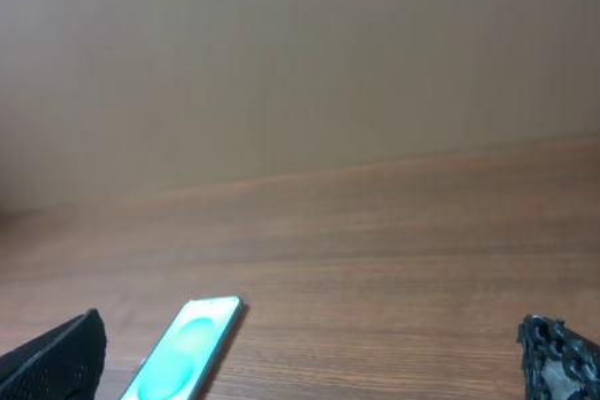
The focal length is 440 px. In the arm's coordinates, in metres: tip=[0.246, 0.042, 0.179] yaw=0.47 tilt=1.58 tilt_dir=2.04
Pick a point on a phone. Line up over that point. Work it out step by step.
Phone: at (168, 380)
Going straight down, the gripper lands: below the image
Gap right in the image ≈ -0.175 m
Gap up in the image ≈ 0.182 m
Image right, in the arm's axes = (cos(yaw), sin(yaw)) = (cos(0.47), sin(0.47)) = (0.892, 0.453)
Image up, in the arm's axes = (-sin(yaw), cos(yaw)) = (-0.453, 0.892)
Move = gap right × image right + gap up × image up = -0.175 × (0.892, 0.453) + 0.182 × (-0.453, 0.892) = (-0.239, 0.083) m
Target = tip + move = (0.246, 0.042) + (-0.239, 0.083) = (0.007, 0.125) m
Length of the move = √((-0.239)² + 0.083²) = 0.253 m
Lined up already (within 0.02 m)? 0.253 ≥ 0.02, so no
